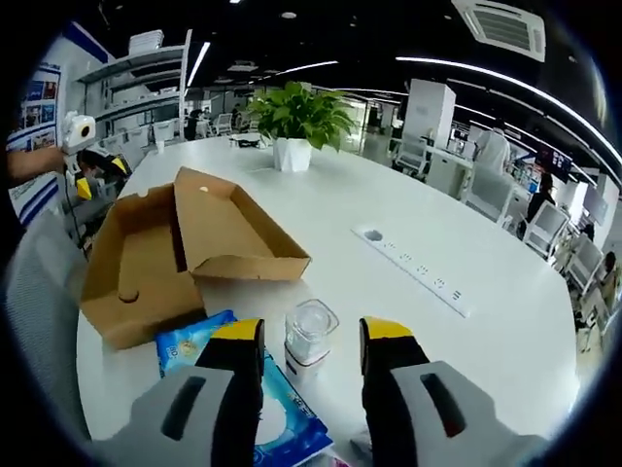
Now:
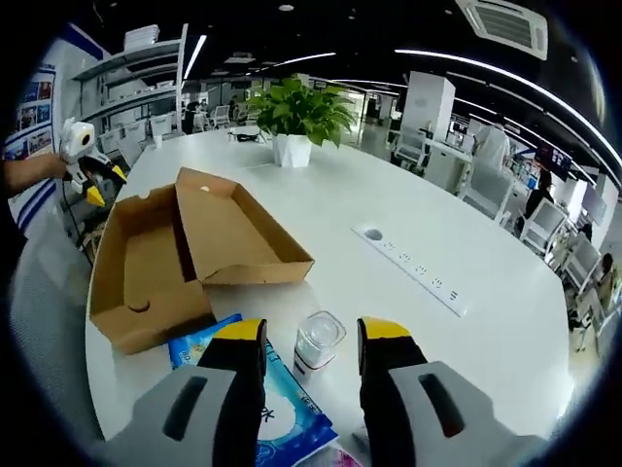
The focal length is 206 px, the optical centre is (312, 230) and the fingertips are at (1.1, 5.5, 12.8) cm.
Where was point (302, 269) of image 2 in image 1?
[298, 266]
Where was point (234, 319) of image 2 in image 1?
[227, 316]
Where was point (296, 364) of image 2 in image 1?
[287, 361]
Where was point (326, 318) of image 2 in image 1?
[317, 307]
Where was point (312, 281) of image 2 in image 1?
[309, 280]
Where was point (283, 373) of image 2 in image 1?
[274, 372]
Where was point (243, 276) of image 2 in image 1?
[235, 269]
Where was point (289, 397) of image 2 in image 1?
[280, 399]
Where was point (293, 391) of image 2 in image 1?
[284, 392]
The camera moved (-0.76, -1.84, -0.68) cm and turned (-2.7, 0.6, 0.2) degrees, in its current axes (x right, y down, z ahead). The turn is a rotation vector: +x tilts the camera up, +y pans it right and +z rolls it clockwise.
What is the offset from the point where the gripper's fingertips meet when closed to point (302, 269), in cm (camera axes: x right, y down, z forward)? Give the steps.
Same point in image 1: (298, 266)
Lens distortion: small
Without the rotation = (298, 266) rotated by (2.7, -0.6, -0.2) degrees = (296, 256)
Shift in y = 256 - 269 = -13 px
Pixels from centre = 256 - 230 = 26 px
Depth = (focal length · move down - pixels from centre · move ahead) / shift = (206 · (-1.84) - 26 · (-0.68)) / (-13) = (-379.04 - (-17.68)) / (-13) = -361.36 / (-13) = 27.8 cm
Right of the camera = (x - centre x) · depth / focal length = (302 - 312) · 27.8 / 206 = -1.3 cm
Down from the camera = (y - centre y) · depth / focal length = (269 - 230) · 27.8 / 206 = 5.3 cm
From the fingertips = (right, down, depth) - fingertips = (-1.3, 5.3, 27.8) - (1.1, 5.5, 12.8) = (-2.4, -0.2, 15.0) cm
Is that point where the fingertips would close? no
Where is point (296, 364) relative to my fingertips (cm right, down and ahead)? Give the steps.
Same point in image 1: (287, 361)
Lens distortion: too large to triangulate
Estimated depth ≈ 15.9 cm
Right of the camera ≈ -1.4 cm
Down from the camera ≈ 12.3 cm
From the fingertips = (right, down, depth) - fingertips = (-1.4, 12.3, 15.9) - (1.1, 5.5, 12.8) = (-2.5, 6.8, 3.1) cm
Is that point where the fingertips would close? no
